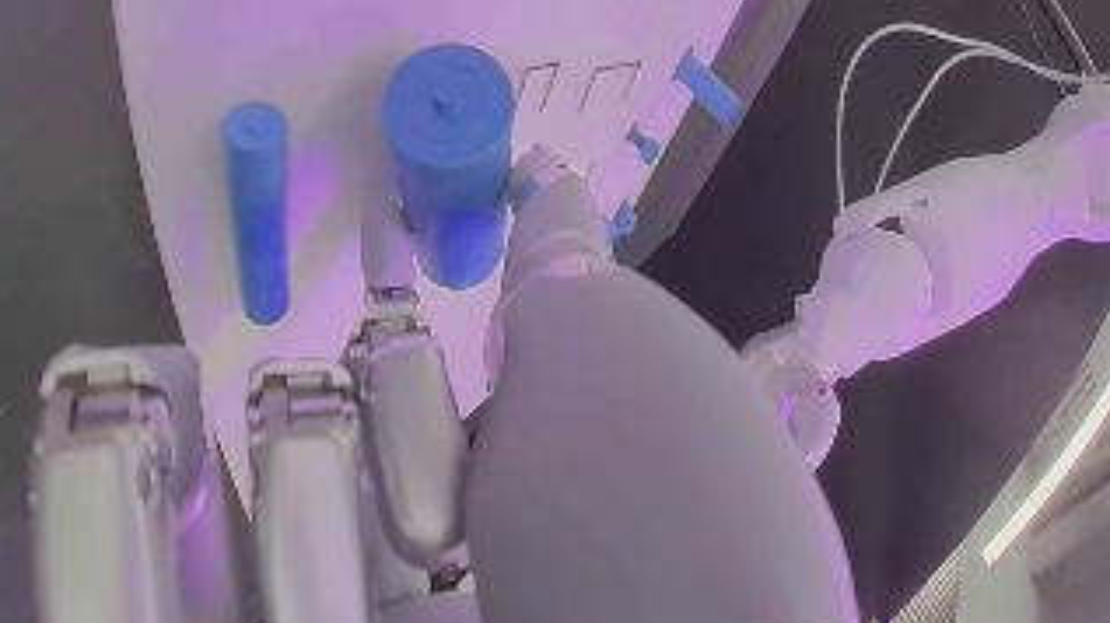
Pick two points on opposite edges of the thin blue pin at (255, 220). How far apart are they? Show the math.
Actual size ~ 4.9 cm
Edges: (255, 103), (255, 323)
Size in pixels = 323 - 103 = 220 px
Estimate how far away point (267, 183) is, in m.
0.092
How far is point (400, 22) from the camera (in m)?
0.111
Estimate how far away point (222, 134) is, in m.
0.092
